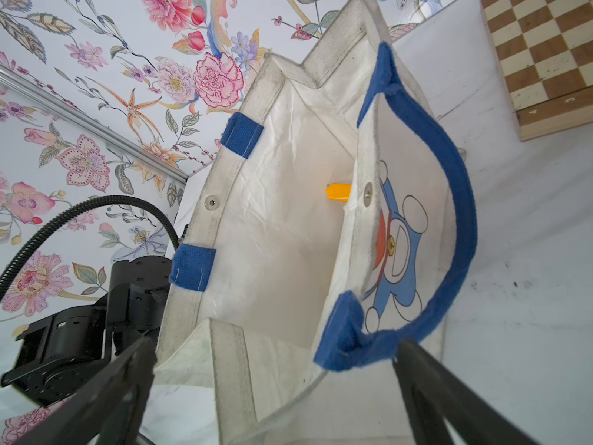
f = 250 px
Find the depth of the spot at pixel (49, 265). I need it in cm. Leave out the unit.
62.2
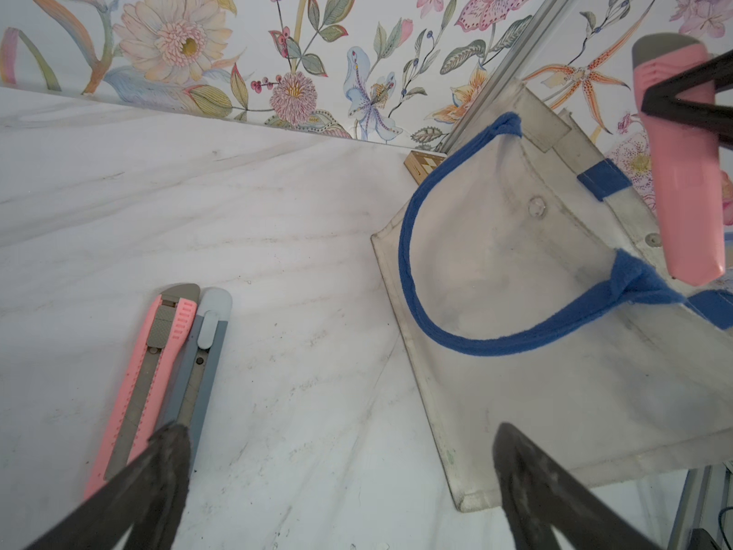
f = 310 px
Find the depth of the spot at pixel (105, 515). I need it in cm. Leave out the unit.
6.0
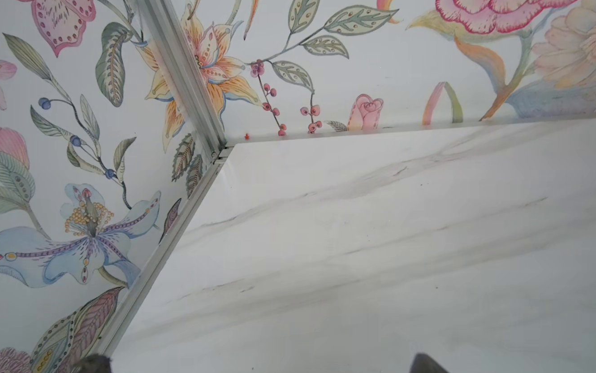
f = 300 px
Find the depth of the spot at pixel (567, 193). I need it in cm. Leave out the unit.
32.0
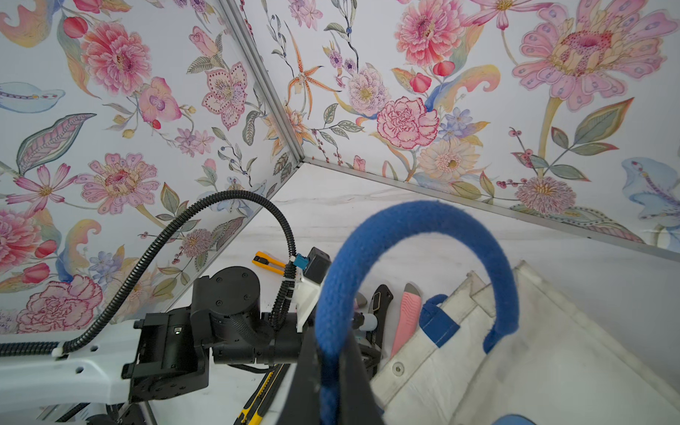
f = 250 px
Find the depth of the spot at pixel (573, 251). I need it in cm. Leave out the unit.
47.3
